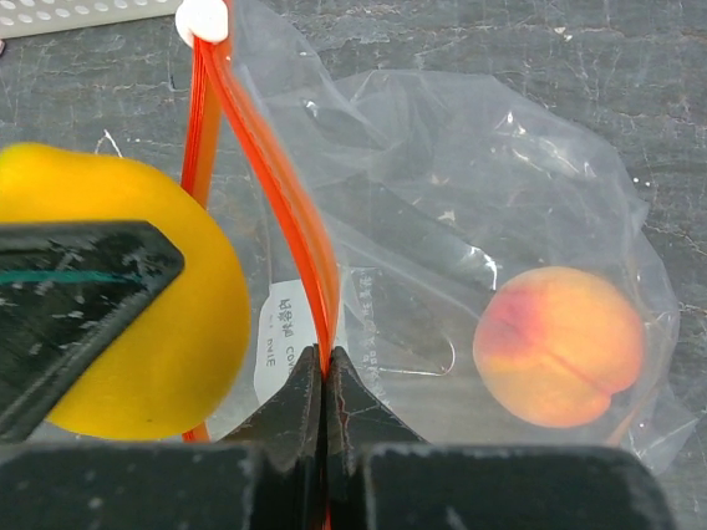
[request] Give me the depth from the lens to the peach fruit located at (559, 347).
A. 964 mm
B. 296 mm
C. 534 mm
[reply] B
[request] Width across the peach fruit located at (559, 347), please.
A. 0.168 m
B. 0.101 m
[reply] B
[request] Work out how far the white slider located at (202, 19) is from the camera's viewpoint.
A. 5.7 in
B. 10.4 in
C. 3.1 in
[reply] A
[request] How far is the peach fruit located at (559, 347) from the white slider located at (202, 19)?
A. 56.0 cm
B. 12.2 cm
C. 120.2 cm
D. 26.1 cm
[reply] D
